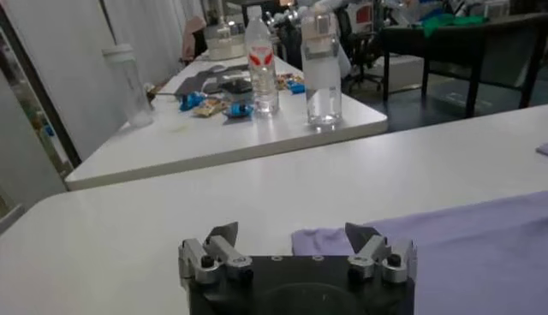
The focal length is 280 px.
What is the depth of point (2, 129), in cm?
51.4
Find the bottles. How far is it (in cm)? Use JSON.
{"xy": [320, 63], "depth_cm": 49.6}
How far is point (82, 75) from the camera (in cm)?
187.5
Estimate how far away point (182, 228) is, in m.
0.318
